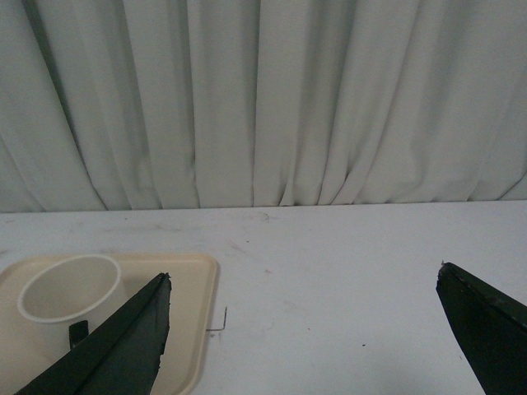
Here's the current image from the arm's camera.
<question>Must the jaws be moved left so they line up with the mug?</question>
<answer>Yes</answer>
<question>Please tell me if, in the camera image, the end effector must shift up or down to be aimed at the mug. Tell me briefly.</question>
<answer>In the picture, down.</answer>
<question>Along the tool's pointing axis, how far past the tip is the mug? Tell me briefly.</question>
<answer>Estimated 20.8 centimeters.</answer>
